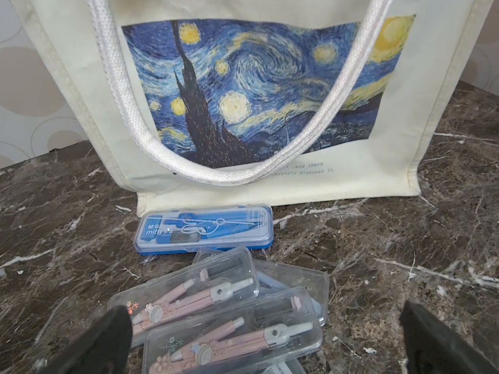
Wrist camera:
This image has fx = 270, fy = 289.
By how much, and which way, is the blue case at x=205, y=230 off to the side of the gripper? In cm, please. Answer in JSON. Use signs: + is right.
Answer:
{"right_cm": -6.9}
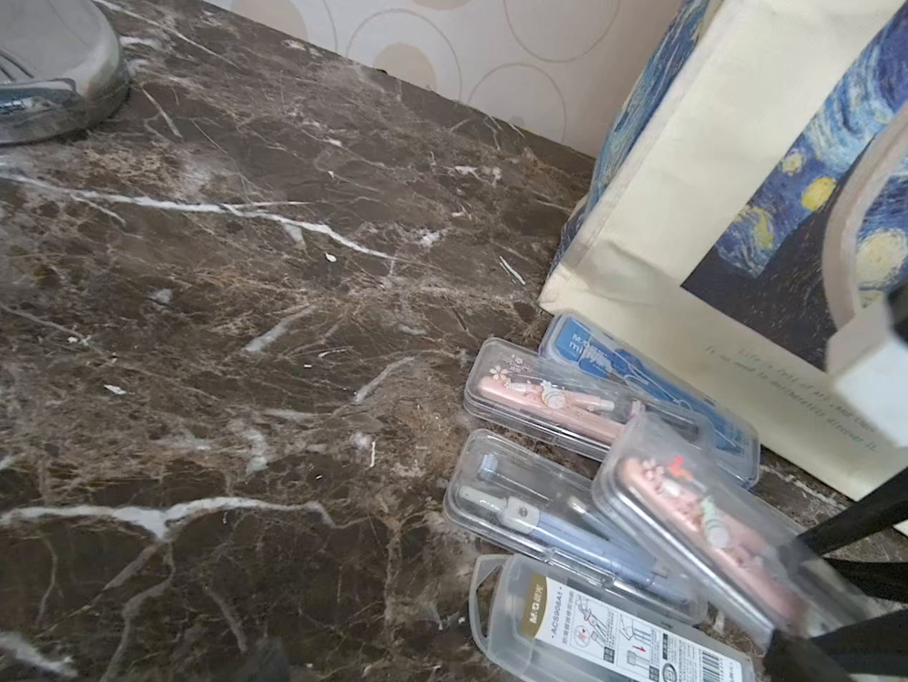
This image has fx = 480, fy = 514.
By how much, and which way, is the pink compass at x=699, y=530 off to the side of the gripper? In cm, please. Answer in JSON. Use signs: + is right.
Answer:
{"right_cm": 6.7}
